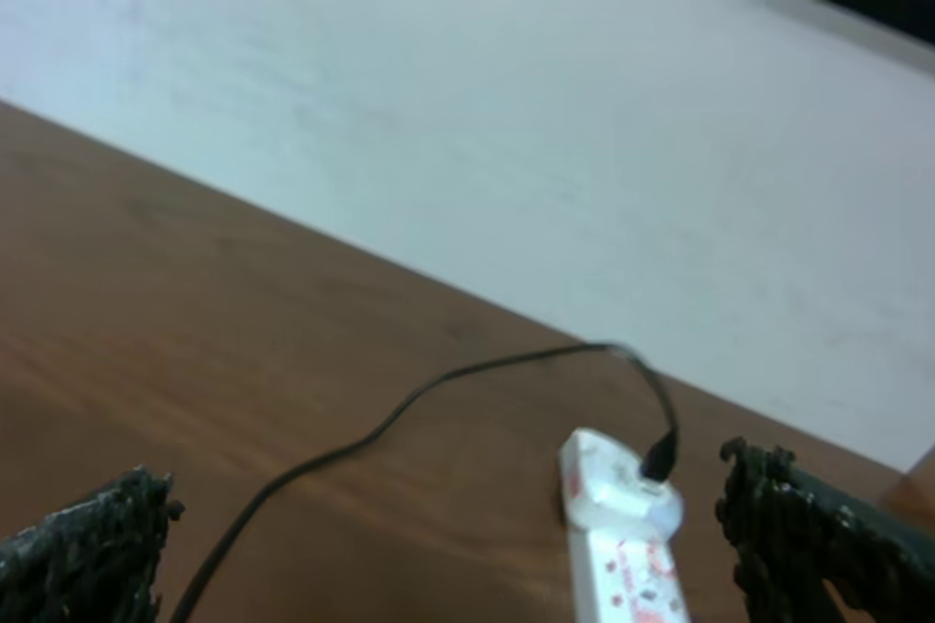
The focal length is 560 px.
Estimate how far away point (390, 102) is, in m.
0.56
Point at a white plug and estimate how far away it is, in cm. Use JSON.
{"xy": [624, 509], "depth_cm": 33.9}
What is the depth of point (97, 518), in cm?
7.9
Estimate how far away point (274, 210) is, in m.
0.63
